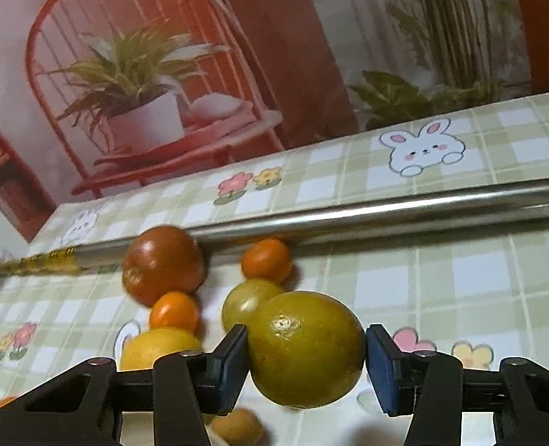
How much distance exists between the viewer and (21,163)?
30.23 inches

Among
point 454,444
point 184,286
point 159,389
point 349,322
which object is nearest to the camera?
point 454,444

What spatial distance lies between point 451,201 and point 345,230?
0.08 m

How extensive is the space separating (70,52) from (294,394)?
2.232 feet

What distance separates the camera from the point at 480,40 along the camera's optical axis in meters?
0.49

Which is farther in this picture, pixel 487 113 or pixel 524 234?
pixel 487 113

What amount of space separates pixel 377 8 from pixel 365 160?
0.27 metres

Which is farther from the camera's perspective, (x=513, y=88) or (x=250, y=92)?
(x=250, y=92)

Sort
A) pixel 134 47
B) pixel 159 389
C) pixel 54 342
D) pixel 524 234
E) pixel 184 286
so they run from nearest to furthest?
pixel 159 389 < pixel 524 234 < pixel 184 286 < pixel 54 342 < pixel 134 47

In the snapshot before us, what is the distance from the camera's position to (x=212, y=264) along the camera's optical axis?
358mm

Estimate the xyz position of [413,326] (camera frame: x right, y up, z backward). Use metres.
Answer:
(0.082, -0.061, -0.234)

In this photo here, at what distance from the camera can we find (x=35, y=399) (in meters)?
0.07

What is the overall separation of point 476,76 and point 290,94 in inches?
11.07

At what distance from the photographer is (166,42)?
0.58m

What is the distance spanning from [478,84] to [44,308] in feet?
2.15

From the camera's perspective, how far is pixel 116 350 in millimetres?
330

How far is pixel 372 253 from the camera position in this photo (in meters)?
0.29

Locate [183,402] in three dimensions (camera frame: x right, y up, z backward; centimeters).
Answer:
(-1.9, -3.5, -7.6)

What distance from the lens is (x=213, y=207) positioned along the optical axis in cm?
43.3

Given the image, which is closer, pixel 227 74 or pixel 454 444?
pixel 454 444

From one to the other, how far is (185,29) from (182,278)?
1.365 ft

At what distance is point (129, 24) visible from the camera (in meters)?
0.56

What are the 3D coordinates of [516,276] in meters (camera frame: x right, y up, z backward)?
(0.147, -0.032, -0.223)
